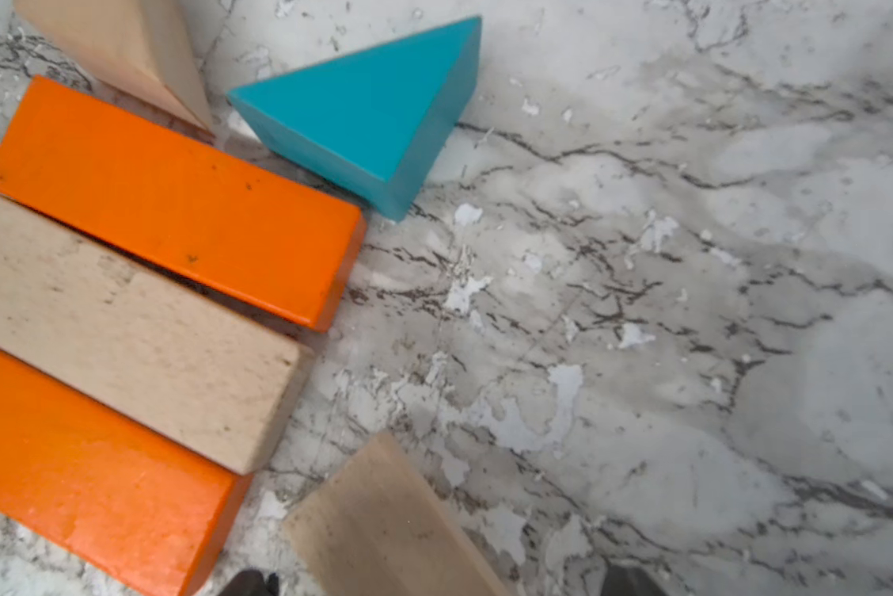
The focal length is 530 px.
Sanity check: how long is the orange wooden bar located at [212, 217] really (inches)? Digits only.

3.4

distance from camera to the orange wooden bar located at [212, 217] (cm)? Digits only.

12.1

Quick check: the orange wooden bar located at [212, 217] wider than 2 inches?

no

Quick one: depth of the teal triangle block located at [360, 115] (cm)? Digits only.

10.9

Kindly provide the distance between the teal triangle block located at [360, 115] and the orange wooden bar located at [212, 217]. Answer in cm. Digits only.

4.1

